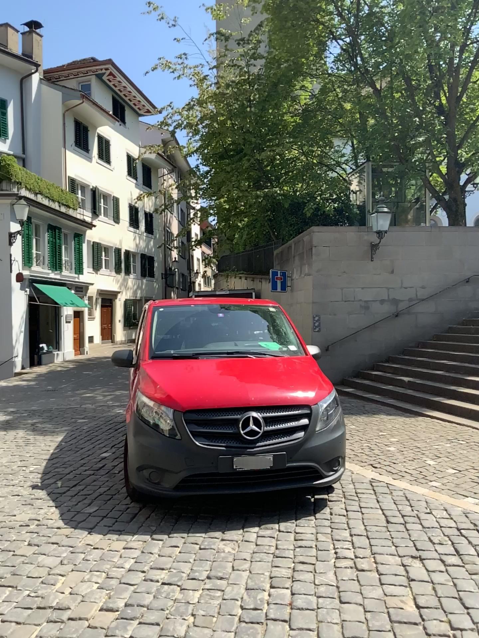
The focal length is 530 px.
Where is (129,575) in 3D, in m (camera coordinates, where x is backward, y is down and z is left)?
(-3.17, 1.55, 0.66)

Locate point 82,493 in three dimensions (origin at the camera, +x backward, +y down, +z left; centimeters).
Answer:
(-462, 153, 138)

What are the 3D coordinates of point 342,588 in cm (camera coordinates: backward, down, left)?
(-301, 154, -57)

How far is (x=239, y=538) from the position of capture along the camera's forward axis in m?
3.77

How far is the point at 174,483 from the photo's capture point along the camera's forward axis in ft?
14.1

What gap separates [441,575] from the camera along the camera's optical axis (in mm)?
3170

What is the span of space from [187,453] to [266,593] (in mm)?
1337

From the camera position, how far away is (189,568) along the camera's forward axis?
328 centimetres

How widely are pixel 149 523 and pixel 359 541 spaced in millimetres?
1580

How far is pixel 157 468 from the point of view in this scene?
14.1 feet

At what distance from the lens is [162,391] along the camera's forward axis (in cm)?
423

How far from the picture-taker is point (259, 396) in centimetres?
408

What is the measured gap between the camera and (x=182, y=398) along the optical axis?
4.12m

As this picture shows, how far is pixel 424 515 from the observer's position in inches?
160
